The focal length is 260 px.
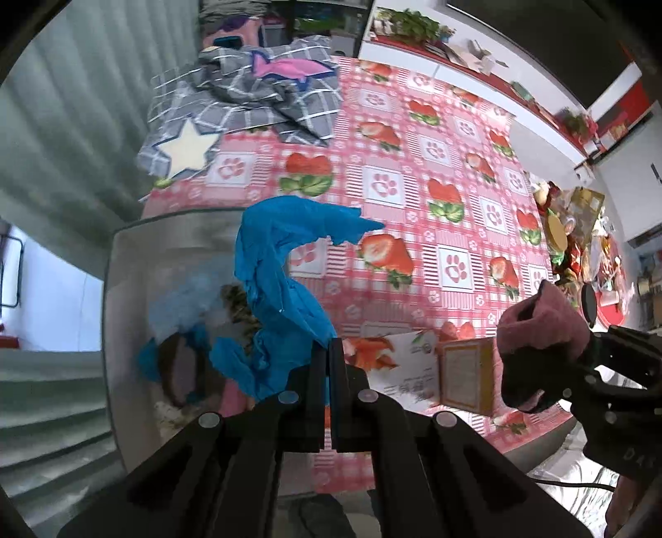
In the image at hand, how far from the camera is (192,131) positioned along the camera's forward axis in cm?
31.7

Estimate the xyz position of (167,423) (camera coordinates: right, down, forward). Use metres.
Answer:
(-0.185, 0.167, 0.222)

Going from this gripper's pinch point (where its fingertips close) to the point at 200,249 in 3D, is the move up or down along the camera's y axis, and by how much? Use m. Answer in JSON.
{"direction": "up", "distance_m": 0.077}

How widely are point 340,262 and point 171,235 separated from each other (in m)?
0.222

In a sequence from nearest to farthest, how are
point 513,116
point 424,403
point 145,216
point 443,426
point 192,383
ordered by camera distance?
point 443,426
point 192,383
point 424,403
point 145,216
point 513,116

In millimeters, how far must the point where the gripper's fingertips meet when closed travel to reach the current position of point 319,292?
198

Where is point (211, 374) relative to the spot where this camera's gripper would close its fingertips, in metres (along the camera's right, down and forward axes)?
(-0.115, 0.060, 0.098)

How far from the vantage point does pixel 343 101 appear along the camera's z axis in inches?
17.11

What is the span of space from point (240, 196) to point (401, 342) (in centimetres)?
29.3

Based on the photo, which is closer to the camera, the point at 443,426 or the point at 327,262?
the point at 443,426

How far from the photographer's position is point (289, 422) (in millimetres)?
72

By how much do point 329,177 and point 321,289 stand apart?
0.179 metres

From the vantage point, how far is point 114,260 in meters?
0.209

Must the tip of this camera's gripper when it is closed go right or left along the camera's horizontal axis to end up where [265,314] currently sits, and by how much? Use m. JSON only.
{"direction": "left", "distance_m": 0.032}

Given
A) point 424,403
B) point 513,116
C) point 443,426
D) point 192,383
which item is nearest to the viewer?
point 443,426

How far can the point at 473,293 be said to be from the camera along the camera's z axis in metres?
0.362

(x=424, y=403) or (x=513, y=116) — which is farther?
(x=513, y=116)

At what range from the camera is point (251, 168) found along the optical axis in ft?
1.175

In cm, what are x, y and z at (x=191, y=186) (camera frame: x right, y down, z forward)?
(-20.7, -14.8, 33.6)

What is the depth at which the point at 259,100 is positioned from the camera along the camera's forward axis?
34.1 cm

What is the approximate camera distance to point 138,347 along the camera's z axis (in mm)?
247

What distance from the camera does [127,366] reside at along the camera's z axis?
21.2cm

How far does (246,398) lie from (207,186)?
30.3cm

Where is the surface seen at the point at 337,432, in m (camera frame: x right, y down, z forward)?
(0.004, 0.046, 0.067)

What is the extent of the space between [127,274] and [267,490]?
303 millimetres

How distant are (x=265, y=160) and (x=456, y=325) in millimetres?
393

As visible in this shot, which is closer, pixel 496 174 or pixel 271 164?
pixel 271 164
